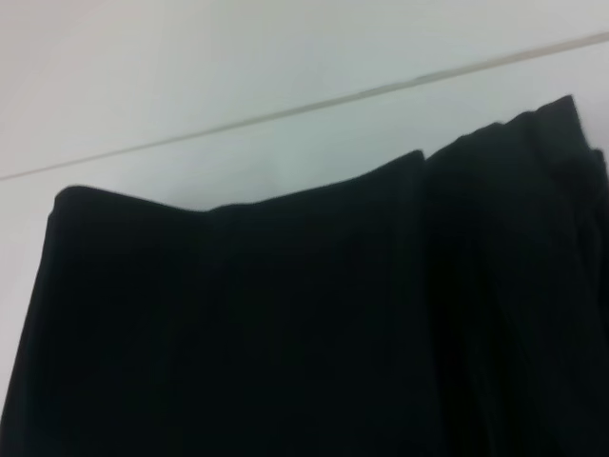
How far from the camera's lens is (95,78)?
47.8cm

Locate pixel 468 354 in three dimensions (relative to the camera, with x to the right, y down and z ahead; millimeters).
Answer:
(58, 46, 212)

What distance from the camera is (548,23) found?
0.276 metres

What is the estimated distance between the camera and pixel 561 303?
0.204m

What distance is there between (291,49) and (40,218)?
21.9 centimetres

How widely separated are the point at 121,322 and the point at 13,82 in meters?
0.413

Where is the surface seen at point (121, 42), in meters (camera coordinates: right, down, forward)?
(-0.158, -0.157, 0.485)

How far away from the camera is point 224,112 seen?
370 mm

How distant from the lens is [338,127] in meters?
0.313

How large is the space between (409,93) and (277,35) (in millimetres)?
124

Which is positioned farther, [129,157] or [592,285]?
[129,157]

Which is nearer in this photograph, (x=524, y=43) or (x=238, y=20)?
(x=524, y=43)

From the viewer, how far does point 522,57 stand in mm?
274

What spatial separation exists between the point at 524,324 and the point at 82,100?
399 mm

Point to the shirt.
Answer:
[284, 333]

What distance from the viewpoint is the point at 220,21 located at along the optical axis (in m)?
0.424

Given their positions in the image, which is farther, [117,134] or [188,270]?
[117,134]

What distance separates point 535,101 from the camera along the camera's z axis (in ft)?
0.853
